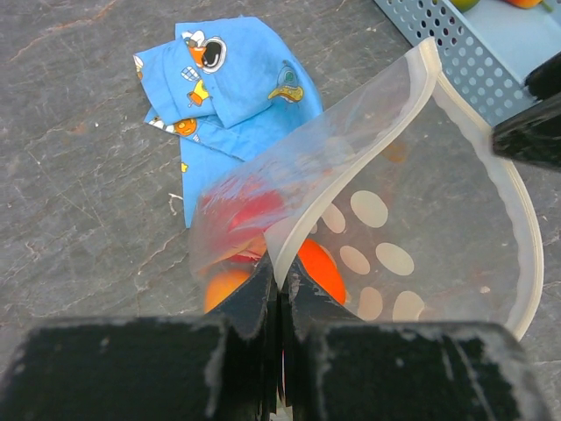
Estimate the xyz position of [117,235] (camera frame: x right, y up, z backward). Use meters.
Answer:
(-0.172, -0.026, -0.349)

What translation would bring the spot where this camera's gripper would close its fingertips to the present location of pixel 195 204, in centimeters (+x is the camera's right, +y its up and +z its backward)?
(-9.2, 2.5, -20.9)

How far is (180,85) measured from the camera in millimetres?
371

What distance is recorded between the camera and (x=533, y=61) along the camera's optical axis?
426 mm

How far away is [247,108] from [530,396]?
1.198 ft

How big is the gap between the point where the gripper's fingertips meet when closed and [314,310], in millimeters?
68

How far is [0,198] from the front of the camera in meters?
0.356

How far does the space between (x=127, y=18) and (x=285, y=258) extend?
0.455 m

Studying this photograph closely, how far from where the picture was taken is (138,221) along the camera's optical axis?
1.161 ft

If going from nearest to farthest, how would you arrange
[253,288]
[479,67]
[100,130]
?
[253,288] < [479,67] < [100,130]

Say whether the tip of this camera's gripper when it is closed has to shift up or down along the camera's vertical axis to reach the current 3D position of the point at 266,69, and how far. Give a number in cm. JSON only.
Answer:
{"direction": "up", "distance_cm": 16.4}

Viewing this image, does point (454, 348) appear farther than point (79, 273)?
No

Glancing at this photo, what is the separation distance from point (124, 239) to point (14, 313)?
0.395ft

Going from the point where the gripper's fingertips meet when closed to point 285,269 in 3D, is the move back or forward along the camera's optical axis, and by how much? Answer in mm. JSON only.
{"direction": "back", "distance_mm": 35}

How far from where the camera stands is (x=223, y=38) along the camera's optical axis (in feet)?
1.212

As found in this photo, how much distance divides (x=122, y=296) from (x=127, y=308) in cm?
1.2

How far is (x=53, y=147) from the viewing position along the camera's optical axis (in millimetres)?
374

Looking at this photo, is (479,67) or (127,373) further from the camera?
(479,67)

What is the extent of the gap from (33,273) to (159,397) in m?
0.392

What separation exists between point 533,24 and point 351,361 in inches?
22.85

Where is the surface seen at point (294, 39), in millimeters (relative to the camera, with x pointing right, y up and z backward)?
(11, 213, -426)

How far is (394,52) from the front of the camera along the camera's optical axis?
42.5 cm

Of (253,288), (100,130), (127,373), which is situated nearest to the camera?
(127,373)

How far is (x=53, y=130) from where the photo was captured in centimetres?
38.1

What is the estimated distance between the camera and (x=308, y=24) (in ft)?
1.424

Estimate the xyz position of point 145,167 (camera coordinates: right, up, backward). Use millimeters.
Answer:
(-152, 47, -371)

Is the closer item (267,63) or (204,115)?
(267,63)
